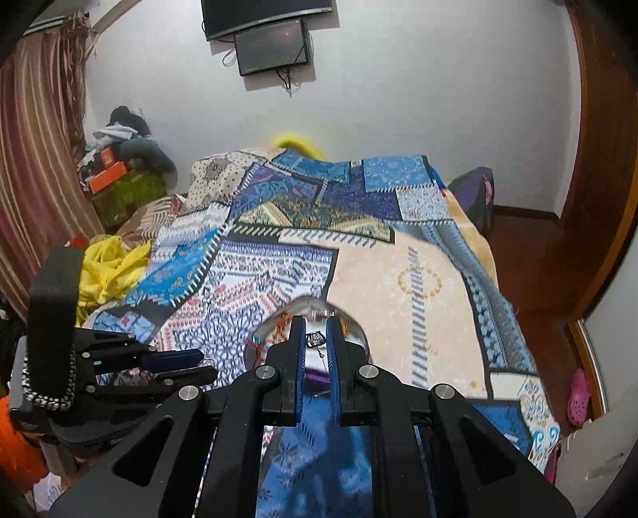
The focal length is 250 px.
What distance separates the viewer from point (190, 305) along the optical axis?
0.281 m

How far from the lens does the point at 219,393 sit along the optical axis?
69 millimetres

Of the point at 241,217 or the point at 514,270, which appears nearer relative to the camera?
the point at 241,217

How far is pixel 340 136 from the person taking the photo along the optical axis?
1.285m

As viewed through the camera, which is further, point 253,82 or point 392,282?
point 253,82

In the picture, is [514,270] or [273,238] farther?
[514,270]

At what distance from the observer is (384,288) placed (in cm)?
26.8

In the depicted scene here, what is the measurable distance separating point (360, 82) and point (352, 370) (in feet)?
4.688

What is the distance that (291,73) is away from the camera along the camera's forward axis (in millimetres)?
1067

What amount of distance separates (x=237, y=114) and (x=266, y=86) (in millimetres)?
261

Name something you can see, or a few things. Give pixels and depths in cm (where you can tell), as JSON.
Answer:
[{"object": "box", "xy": [278, 322], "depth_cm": 22.6}, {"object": "wooden door", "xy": [597, 159]}]

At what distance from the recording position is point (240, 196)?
21.70 inches

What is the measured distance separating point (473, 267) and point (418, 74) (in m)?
1.240

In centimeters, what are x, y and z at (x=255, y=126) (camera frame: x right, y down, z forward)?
(-33.6, -83.0, 130.6)

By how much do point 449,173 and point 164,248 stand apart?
1.530 meters

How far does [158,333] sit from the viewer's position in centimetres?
23.1

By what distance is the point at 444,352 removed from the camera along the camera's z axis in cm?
18.6

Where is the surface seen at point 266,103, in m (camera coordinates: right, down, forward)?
(-0.258, -0.935, 1.203)
